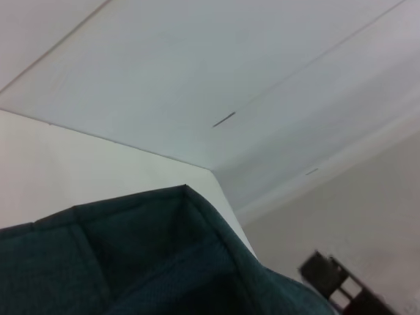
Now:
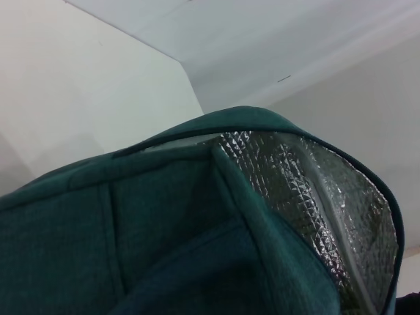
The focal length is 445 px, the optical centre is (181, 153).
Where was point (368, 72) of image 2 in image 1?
[394, 160]
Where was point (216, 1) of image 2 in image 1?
[237, 123]
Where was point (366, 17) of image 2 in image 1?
[379, 117]
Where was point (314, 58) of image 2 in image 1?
[338, 153]
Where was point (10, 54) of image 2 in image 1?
[76, 193]
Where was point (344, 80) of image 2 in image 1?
[372, 169]
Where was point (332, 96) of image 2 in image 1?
[362, 184]
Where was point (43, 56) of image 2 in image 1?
[100, 189]
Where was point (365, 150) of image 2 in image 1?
[401, 236]
